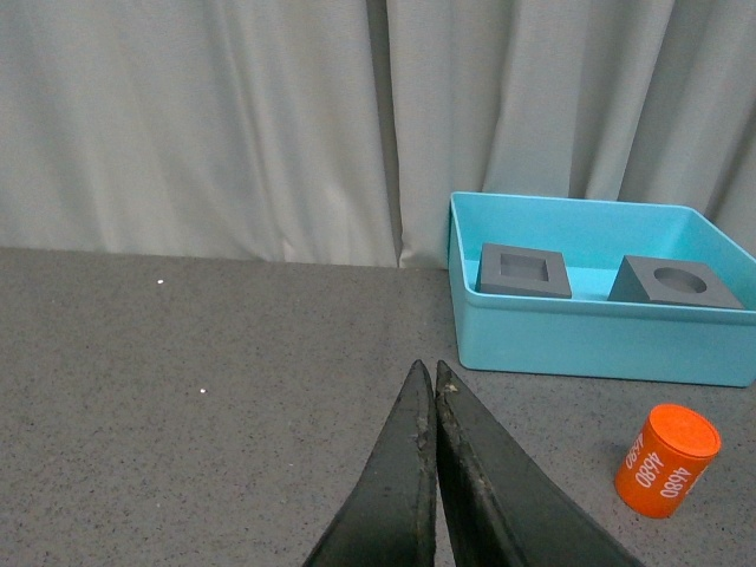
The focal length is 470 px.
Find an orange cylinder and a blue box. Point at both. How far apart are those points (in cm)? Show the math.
Orange cylinder: at (667, 458), depth: about 32.8 cm
Blue box: at (591, 343), depth: about 45.6 cm
Offset in the image plane: about 6.7 cm
Depth offset = 45.6 - 32.8 = 12.8 cm
Distance = sqrt(offset in the image plane^2 + depth offset^2) = sqrt(6.7^2 + 12.8^2) = 14.4 cm
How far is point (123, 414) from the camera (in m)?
0.432
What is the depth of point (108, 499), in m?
0.361
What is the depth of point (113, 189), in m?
0.621
